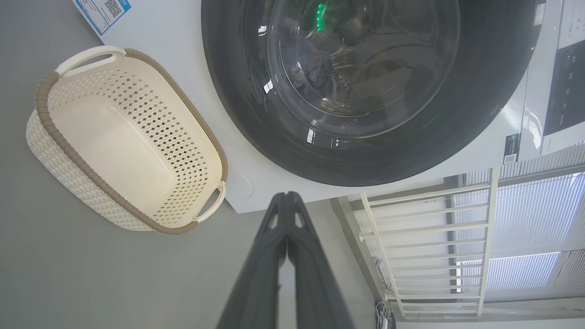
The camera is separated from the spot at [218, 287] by 21.8 inches.
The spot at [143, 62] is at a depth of 14.5 inches.
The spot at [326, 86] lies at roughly 16.6 inches from the camera.
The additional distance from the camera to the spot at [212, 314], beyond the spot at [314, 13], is 6.2 inches.
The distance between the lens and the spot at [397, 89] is 15.2 inches.
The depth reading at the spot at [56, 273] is 11.7 inches.
